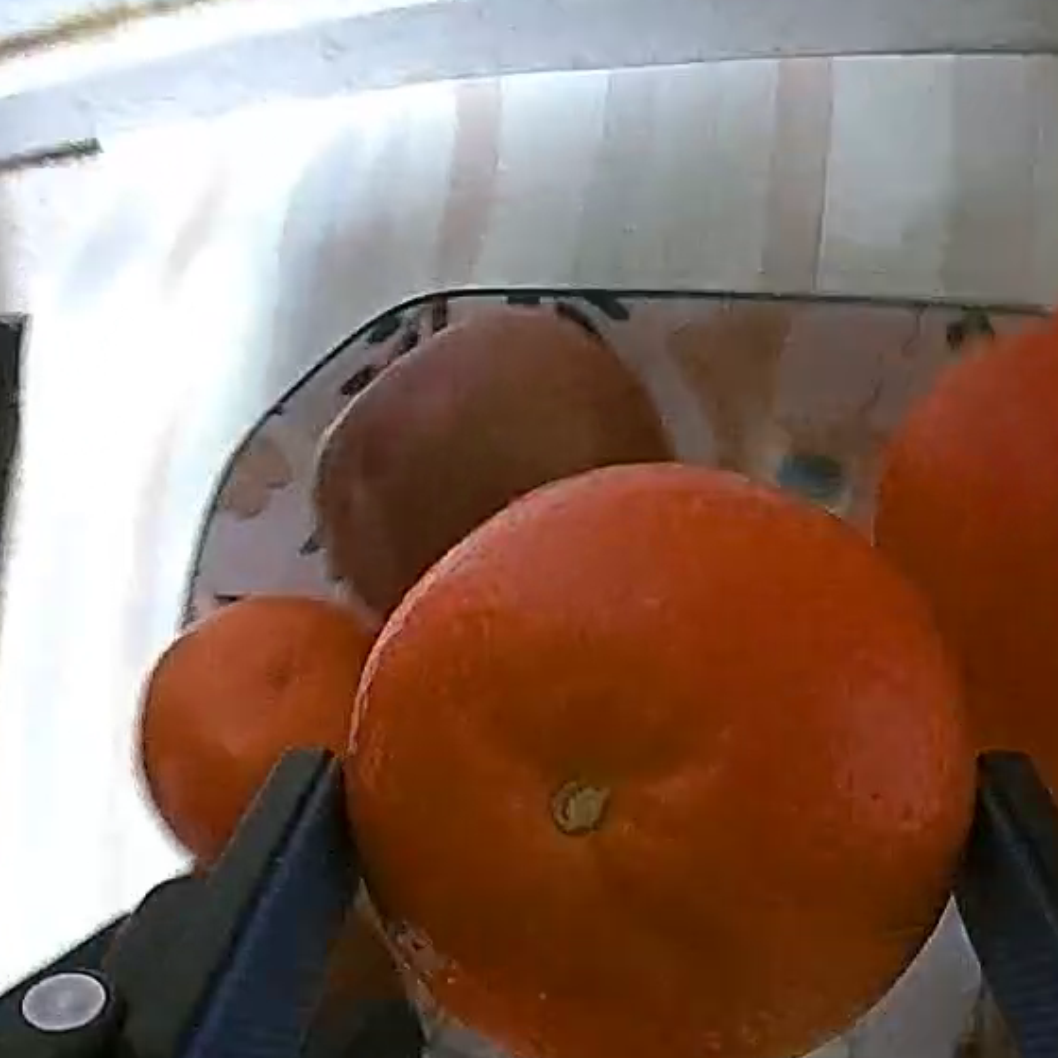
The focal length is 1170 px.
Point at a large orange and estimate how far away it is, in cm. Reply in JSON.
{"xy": [664, 758], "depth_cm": 9.0}
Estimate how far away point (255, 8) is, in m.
0.25
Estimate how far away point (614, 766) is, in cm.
9.0
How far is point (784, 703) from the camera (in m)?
0.09
